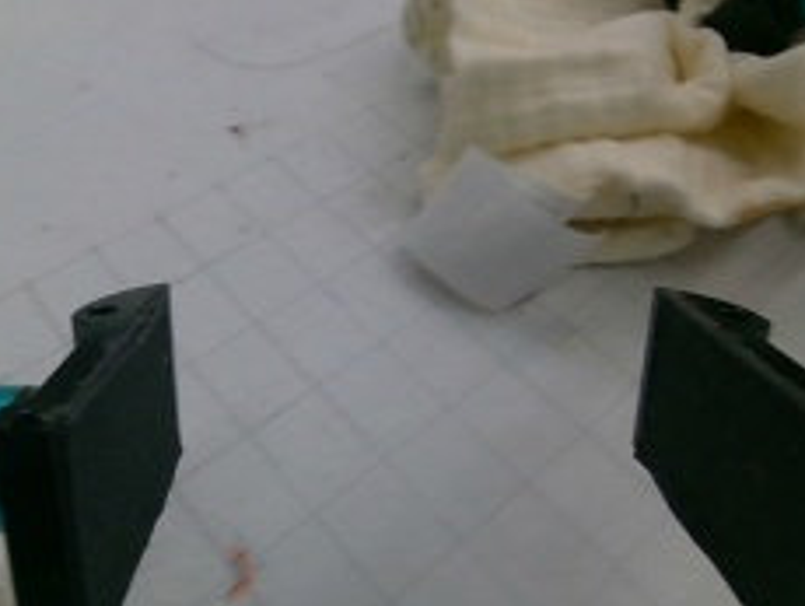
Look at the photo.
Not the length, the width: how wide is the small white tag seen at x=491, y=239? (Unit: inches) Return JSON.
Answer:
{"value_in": 1.5}
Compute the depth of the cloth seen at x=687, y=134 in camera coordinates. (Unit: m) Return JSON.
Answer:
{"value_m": 0.193}
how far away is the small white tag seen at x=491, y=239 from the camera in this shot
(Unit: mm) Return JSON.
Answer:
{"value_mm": 192}
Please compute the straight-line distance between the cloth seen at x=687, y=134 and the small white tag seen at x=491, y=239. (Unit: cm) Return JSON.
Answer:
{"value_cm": 5.7}
